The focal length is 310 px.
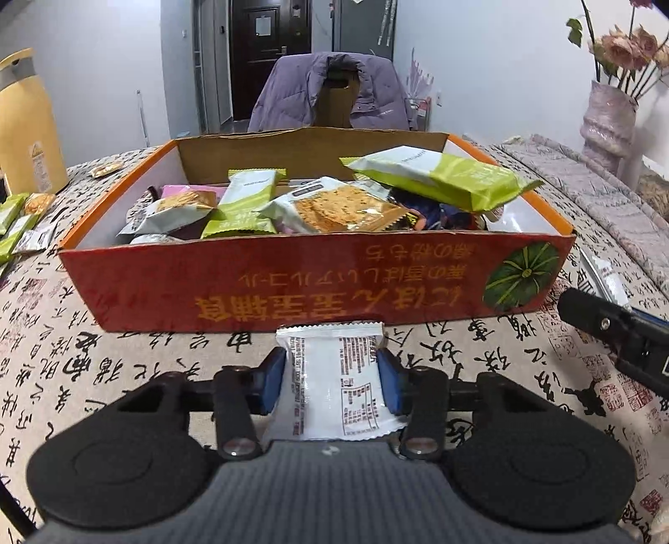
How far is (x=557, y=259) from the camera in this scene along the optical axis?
0.537ft

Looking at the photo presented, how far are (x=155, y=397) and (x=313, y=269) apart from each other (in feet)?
0.311

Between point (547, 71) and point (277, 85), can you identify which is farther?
point (277, 85)

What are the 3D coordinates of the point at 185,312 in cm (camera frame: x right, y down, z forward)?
(-8.5, 1.9, 16.6)

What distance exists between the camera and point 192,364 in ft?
0.536

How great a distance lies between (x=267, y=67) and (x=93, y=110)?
2593 millimetres

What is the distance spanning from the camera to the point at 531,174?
45.0 centimetres

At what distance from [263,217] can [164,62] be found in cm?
275.4

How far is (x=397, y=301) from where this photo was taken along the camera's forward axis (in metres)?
0.174

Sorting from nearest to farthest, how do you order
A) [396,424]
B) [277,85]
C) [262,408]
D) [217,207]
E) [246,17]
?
[262,408], [396,424], [217,207], [277,85], [246,17]

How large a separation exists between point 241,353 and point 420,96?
7.233ft

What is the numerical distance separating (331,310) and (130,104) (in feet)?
9.445

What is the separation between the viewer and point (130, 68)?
1.735 metres

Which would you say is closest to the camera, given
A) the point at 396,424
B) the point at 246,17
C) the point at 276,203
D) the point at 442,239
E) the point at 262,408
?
the point at 262,408

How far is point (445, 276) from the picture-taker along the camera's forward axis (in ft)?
0.539

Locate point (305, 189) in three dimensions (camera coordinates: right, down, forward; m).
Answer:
(-0.017, -0.057, 0.194)

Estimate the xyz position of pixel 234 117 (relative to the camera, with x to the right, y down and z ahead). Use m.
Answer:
(-1.427, -2.362, 3.983)

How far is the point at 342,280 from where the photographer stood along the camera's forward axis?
15.9cm

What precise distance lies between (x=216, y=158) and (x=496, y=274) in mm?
305

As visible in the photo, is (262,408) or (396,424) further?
(396,424)

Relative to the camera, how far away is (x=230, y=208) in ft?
0.717

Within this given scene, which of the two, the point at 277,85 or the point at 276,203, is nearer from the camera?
the point at 276,203

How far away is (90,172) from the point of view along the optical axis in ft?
1.417
